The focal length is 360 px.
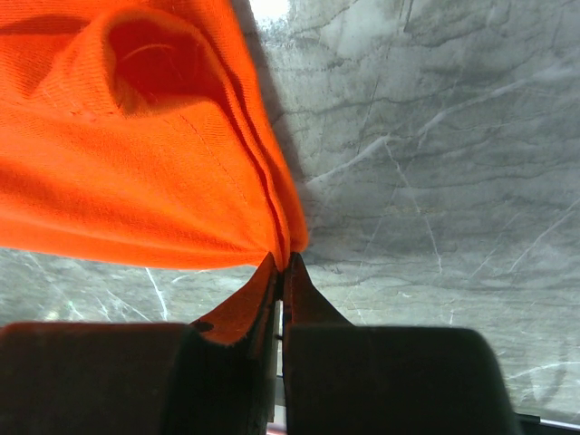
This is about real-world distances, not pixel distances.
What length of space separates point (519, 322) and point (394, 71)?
13.5 centimetres

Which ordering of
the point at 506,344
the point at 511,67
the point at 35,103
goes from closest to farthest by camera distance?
the point at 511,67 < the point at 35,103 < the point at 506,344

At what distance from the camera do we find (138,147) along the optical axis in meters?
0.111

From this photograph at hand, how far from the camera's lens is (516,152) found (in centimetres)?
8.8

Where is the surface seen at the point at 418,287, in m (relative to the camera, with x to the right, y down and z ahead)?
(0.051, 0.030, 0.149)

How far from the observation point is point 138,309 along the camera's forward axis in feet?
0.819

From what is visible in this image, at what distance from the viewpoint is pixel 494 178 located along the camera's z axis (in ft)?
0.314

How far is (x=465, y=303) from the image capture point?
0.151 m

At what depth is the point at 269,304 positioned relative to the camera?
0.302 feet

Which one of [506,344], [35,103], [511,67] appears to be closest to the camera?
[511,67]

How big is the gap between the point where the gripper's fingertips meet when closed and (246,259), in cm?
1.6

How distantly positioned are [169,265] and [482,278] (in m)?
0.132

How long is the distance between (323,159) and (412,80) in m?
0.033

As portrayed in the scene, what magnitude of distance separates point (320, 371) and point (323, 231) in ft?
0.329

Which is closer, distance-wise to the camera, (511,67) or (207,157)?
(511,67)

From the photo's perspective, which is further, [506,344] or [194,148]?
[506,344]

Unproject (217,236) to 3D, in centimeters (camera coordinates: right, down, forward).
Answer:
(-3.1, 0.8, 14.0)

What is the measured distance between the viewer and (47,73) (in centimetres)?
9.1

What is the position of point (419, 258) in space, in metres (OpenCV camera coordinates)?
(0.045, 0.016, 0.133)

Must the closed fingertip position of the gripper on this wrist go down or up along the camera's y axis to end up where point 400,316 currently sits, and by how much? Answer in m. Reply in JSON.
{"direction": "down", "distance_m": 0.031}

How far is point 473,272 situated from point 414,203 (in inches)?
1.78

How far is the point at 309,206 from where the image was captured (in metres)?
0.121

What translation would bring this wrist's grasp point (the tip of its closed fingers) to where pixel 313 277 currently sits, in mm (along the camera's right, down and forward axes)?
(12, 9, 11)

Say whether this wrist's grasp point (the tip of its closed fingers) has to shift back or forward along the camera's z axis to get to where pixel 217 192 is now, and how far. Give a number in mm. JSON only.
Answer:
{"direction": "back", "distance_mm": 28}

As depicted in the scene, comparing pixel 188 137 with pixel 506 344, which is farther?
pixel 506 344

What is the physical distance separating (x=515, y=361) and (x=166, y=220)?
0.628 feet

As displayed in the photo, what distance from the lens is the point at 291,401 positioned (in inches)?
1.18
